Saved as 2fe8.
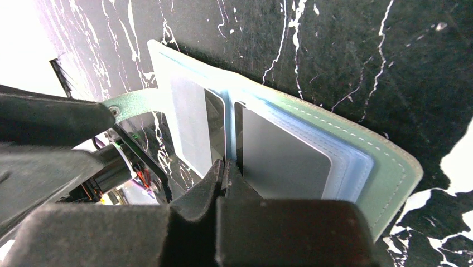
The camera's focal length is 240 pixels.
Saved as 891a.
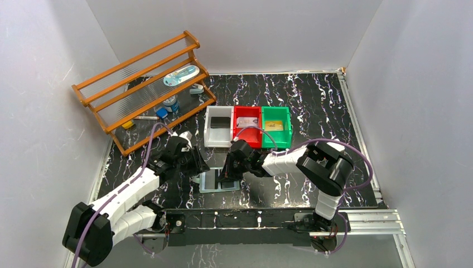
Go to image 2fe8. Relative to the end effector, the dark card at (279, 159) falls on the right.
